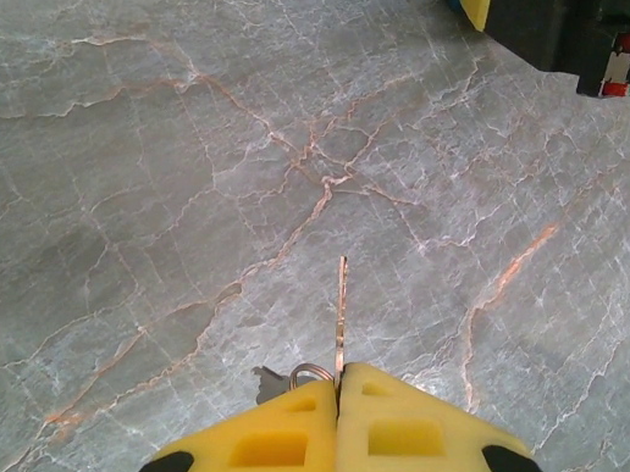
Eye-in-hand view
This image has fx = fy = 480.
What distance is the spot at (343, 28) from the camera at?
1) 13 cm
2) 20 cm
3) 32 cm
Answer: 2)
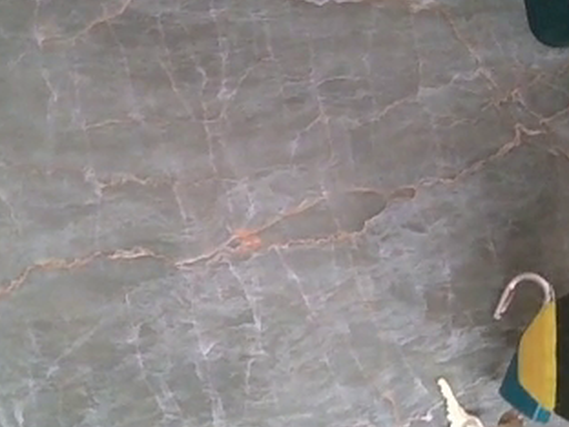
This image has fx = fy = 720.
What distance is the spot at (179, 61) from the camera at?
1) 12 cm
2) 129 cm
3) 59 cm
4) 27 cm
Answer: 4)
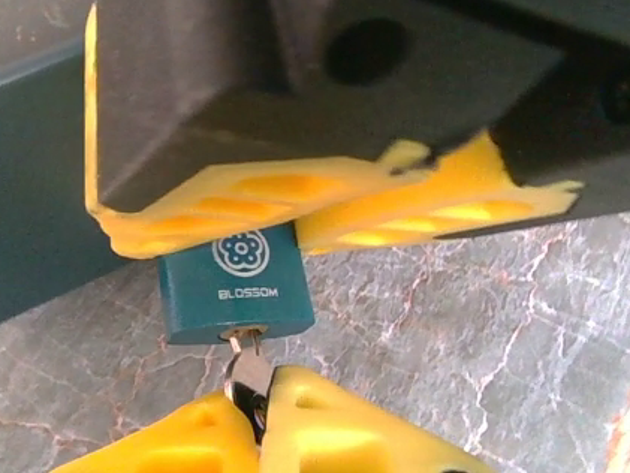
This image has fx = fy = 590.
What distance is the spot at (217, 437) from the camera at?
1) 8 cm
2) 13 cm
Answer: 1)
